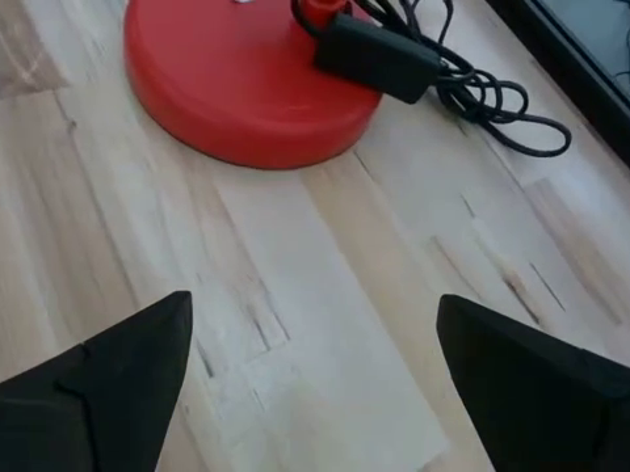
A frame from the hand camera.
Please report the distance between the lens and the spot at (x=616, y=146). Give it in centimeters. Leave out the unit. 31.1
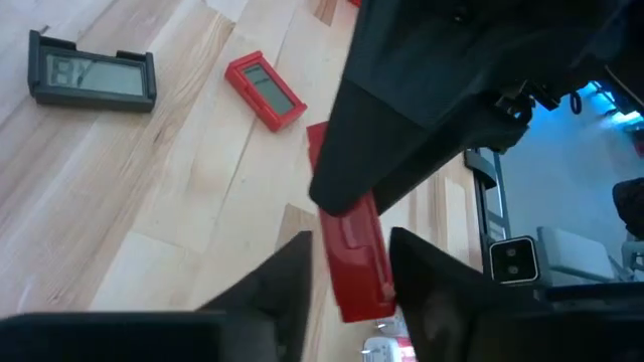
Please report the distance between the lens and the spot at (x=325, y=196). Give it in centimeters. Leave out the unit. 9.6
